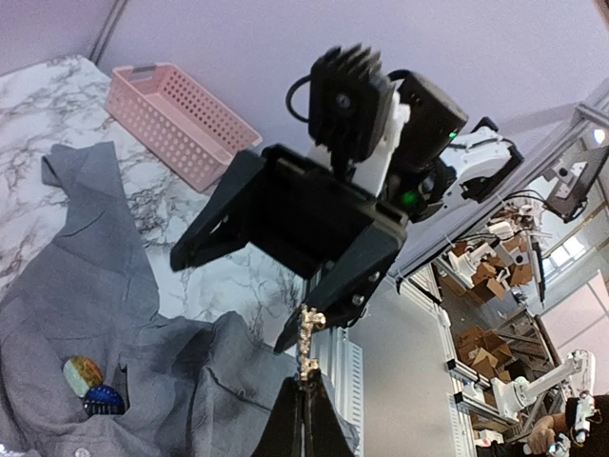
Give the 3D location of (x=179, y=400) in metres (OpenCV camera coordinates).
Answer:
(-0.131, 0.188, 0.295)

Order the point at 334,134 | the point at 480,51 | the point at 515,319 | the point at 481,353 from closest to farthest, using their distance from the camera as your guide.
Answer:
the point at 334,134 → the point at 480,51 → the point at 481,353 → the point at 515,319

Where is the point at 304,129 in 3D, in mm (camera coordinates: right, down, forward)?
(7, -210, 709)

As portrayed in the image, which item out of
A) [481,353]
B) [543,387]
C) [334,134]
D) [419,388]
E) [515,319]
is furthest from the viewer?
[515,319]

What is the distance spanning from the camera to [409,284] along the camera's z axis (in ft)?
3.16

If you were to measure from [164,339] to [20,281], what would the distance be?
0.18 metres

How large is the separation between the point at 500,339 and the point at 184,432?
330.8 cm

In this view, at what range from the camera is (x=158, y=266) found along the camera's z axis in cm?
41.2

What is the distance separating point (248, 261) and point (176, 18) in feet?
1.83

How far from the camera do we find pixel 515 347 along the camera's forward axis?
274.9 cm

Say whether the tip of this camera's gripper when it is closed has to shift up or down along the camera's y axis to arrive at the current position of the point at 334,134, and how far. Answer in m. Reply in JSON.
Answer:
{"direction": "up", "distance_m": 0.098}

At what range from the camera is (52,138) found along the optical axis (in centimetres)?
39.7

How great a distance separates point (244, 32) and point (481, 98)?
0.54m

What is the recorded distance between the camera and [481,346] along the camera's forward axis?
8.631ft

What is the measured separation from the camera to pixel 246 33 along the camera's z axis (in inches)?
23.84

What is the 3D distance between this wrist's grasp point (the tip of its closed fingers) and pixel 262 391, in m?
0.34

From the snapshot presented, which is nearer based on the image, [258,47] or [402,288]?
[258,47]

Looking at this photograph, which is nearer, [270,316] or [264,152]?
[264,152]

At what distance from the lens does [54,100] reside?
0.44 m

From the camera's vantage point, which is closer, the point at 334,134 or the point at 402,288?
the point at 334,134

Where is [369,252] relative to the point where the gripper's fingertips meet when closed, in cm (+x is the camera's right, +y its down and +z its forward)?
(3.3, -3.8, 6.4)

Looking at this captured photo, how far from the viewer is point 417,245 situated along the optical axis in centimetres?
85.0

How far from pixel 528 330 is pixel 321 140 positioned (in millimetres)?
3613

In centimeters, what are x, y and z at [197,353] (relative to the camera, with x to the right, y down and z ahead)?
(-12.5, 15.6, 35.5)

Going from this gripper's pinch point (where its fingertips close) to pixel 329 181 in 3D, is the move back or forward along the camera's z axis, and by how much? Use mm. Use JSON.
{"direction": "forward", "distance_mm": 95}

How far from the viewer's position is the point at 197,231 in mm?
155

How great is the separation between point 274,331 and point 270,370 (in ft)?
0.23
